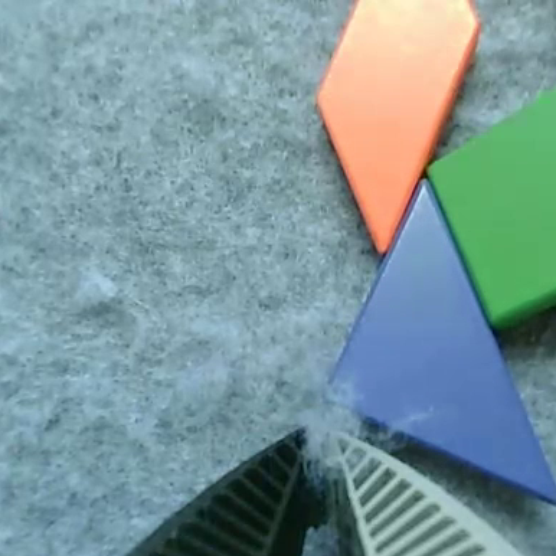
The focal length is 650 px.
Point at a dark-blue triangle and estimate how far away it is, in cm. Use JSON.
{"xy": [438, 362], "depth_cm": 12.0}
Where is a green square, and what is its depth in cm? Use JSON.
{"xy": [552, 195], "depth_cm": 11.6}
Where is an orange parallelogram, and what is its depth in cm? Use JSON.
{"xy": [398, 94], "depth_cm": 12.6}
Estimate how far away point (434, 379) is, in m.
0.120
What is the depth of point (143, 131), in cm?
13.8
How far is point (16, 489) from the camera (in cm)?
13.6
